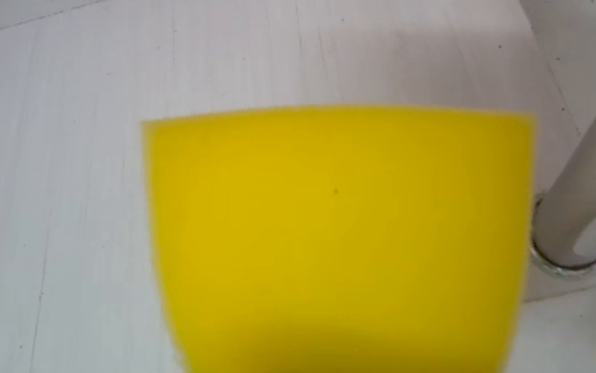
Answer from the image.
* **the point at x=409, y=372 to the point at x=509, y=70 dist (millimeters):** 154
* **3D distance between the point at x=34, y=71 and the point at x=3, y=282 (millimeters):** 109
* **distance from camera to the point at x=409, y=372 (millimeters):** 74
